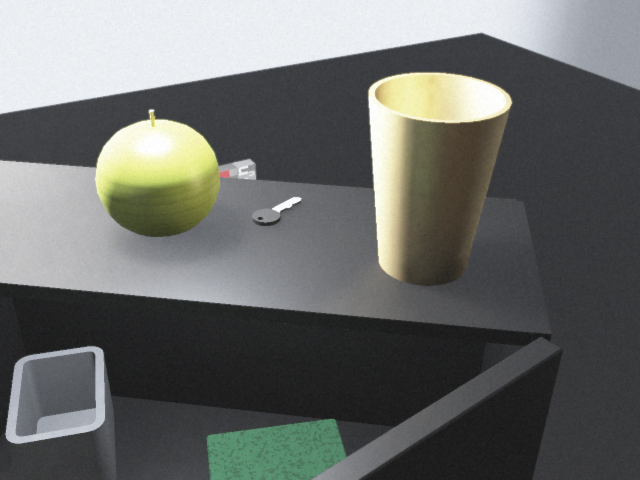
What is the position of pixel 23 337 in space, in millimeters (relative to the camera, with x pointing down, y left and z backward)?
(87, 264, -657)

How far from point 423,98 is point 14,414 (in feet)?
1.27

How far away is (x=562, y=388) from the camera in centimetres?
262.3

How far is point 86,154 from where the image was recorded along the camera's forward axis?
4254 millimetres

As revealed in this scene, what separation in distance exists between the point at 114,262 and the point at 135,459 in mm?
239

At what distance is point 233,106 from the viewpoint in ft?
16.21

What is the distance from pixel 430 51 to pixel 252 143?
7.631ft

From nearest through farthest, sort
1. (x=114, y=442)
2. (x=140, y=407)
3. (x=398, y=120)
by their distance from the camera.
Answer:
1. (x=398, y=120)
2. (x=114, y=442)
3. (x=140, y=407)

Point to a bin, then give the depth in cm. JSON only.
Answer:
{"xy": [62, 405], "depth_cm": 65.0}

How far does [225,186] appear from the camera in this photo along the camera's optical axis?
0.54 m

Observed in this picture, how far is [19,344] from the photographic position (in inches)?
25.74

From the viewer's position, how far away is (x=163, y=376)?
658 millimetres

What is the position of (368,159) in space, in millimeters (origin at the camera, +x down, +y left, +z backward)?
(-464, -280, -4252)

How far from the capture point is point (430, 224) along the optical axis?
1.331ft

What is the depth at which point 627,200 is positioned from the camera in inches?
152.09

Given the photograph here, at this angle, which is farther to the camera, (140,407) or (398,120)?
(140,407)

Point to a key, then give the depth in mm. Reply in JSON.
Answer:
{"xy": [273, 213], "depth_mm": 498}

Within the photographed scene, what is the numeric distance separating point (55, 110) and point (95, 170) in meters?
4.62

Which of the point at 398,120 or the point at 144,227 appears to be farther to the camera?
the point at 144,227
